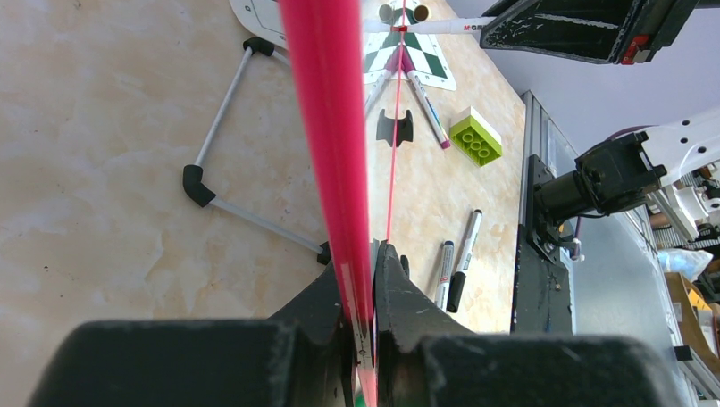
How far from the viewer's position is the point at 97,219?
7.57 inches

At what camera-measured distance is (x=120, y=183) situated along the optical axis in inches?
8.09

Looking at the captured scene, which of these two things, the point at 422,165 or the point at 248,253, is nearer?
the point at 248,253

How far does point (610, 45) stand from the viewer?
0.753 ft

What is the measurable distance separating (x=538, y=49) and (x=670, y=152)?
0.31m

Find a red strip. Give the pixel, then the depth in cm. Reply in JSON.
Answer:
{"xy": [322, 124], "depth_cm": 4.9}

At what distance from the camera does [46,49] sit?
0.21 metres

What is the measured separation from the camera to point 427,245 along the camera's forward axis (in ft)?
1.18

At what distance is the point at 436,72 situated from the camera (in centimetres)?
51.9

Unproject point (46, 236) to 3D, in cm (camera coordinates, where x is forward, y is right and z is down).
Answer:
(17.6, -14.4, 1.5)

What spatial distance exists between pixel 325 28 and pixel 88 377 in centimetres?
3.8

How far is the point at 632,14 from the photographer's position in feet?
0.69

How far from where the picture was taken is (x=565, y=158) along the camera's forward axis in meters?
0.76

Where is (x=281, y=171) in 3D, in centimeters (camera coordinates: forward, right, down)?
(27.9, -5.6, -2.3)

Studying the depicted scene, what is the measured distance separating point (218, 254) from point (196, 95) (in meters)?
0.11

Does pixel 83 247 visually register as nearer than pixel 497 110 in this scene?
Yes

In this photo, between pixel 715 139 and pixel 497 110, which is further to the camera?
pixel 497 110

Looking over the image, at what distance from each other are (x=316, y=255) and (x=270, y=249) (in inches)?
1.43
